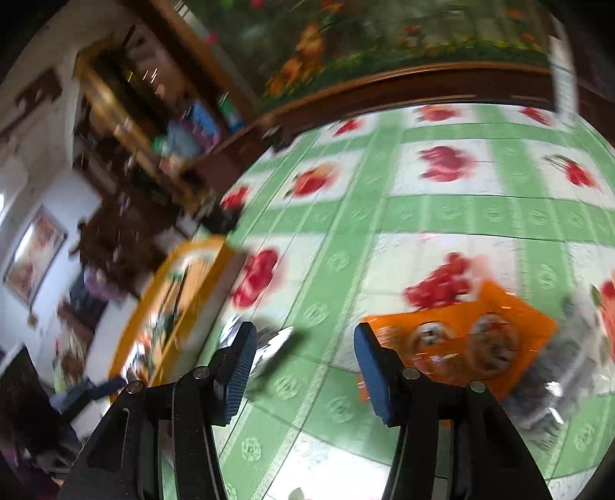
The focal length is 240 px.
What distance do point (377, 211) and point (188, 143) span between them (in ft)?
5.635

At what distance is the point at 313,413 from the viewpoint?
15.5 cm

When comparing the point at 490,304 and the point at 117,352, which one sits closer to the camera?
the point at 490,304

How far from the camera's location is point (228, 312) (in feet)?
0.889

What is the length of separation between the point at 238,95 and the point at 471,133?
1355 mm

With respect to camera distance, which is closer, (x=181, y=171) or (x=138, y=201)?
(x=181, y=171)

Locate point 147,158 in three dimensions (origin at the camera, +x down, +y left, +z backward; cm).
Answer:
(-100.7, 147.1, -169.9)

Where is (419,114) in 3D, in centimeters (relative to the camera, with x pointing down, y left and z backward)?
(-28.7, -22.0, -34.2)

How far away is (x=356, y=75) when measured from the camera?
0.854m

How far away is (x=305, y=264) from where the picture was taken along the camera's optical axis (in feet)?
0.840

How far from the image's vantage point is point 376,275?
203mm

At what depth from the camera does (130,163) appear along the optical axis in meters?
2.527

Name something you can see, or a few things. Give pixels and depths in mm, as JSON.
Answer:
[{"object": "foil packet", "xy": [275, 344], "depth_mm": 199}, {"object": "orange packets", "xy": [461, 339], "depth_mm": 122}]

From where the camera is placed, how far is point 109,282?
2.402m

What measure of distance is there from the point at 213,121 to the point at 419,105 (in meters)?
1.407

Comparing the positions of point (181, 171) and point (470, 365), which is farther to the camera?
point (181, 171)

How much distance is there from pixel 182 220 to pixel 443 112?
136.37 inches

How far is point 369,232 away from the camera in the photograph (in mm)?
237
